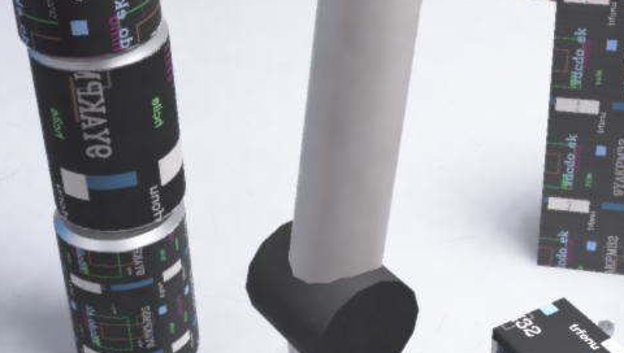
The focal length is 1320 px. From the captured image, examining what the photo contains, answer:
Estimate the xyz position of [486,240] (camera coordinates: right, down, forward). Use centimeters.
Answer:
(11.7, 4.3, 88.4)

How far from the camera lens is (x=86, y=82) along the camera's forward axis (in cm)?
66.3

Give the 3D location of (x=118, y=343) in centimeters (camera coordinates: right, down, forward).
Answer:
(-11.0, 9.5, 75.5)

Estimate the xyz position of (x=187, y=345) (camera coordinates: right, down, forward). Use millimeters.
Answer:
(-73, 100, 782)

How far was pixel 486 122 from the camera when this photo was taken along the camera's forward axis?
39.49 inches

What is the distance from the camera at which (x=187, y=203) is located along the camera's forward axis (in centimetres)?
93.2

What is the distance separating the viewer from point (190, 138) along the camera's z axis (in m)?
1.001

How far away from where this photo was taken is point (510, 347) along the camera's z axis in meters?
0.554

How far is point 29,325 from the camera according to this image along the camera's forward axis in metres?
0.831

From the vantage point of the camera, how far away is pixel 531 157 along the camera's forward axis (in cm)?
96.3

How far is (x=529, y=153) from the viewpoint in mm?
967

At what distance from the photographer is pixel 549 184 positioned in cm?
82.2

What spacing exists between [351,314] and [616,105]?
0.269m
